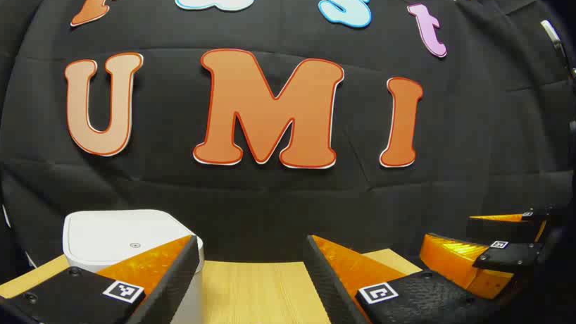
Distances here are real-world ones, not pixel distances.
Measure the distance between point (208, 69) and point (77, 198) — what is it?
65.2 centimetres

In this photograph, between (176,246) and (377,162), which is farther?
(377,162)

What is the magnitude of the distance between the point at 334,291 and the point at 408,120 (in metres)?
0.655

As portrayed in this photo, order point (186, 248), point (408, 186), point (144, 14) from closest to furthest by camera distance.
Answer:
point (186, 248) < point (144, 14) < point (408, 186)

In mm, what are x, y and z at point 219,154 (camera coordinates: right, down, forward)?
(-170, -19, 541)

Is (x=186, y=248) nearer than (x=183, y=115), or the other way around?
(x=186, y=248)

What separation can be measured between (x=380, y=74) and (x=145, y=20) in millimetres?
712

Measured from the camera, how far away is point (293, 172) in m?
0.592

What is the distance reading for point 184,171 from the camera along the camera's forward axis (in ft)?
1.777

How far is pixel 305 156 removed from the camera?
1.891 feet

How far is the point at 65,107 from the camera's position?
1.399 ft

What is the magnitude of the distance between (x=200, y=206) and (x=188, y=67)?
426 millimetres

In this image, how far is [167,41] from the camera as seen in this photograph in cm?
45.2

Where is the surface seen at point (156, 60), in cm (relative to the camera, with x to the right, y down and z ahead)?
(-33.6, -29.6, 45.5)

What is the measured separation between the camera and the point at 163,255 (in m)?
0.109

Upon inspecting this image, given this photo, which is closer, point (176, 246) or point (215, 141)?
point (176, 246)

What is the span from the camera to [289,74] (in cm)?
51.6

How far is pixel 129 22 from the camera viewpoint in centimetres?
41.5

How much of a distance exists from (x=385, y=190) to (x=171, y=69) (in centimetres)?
73.6

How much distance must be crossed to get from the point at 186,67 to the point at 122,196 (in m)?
0.475

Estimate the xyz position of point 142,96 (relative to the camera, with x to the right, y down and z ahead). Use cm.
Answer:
(-37.2, -18.4, 46.9)

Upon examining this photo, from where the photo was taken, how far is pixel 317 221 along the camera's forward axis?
0.659m

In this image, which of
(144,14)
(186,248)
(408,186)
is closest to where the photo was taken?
(186,248)
